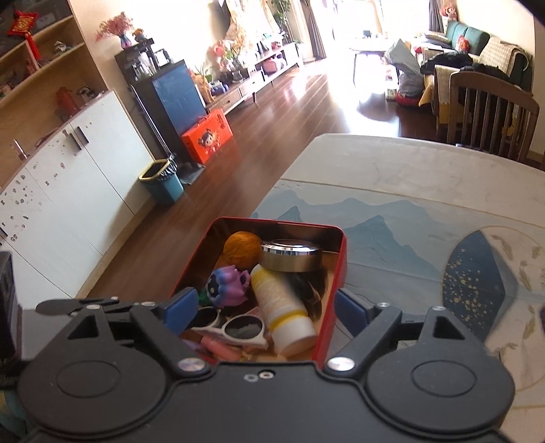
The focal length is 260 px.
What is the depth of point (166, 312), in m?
0.097
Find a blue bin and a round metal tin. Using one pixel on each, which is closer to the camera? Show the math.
Blue bin: at (164, 182), depth ~ 169.1 cm
Round metal tin: at (291, 257), depth ~ 26.8 cm
Compare the depths: 26.8 < 169.1
Closer: round metal tin
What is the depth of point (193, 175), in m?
1.969
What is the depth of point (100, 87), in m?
1.323
